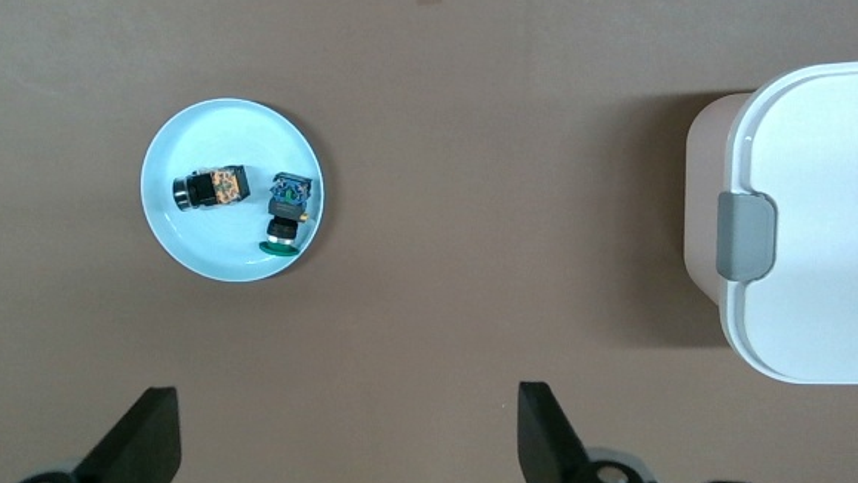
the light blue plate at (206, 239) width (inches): 7.4
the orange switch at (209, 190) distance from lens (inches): 22.1
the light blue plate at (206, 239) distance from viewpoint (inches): 23.4
